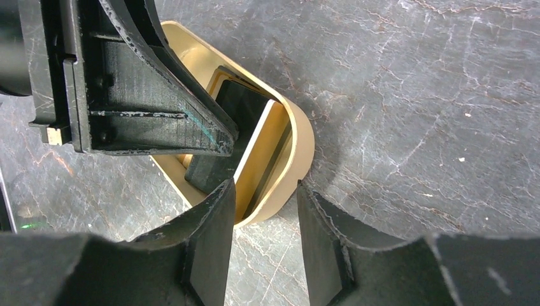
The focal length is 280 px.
### What distance separates the tan oval tray at (199, 55) from the camera? Roughly is fine. Tell me briefly.
About 10 inches.

### Lateral offset direction of the tan oval tray at (199, 55) relative to the TCP: left or right? Tell me briefly.
My answer: left.

